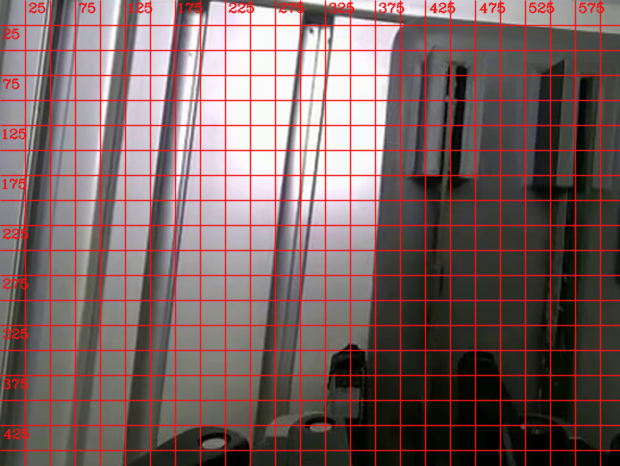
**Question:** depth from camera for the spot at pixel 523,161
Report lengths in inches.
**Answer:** 7.2 in

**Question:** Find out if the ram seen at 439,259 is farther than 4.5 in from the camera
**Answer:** yes

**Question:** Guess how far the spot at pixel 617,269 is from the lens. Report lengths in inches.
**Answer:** 7.2 in

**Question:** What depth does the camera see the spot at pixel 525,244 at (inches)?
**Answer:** 7.3 in

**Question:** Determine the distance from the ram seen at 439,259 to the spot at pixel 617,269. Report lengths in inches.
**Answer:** 2.1 in

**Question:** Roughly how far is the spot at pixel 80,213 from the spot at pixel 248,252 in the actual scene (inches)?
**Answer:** 2.1 in

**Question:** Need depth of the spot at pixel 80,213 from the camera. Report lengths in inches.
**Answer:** 7.8 in

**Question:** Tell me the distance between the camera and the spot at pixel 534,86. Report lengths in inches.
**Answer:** 7.1 in

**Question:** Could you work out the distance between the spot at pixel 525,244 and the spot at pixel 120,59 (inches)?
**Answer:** 5.4 in

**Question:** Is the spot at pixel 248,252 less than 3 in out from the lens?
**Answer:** no

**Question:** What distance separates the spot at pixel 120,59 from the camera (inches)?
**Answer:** 7.7 in

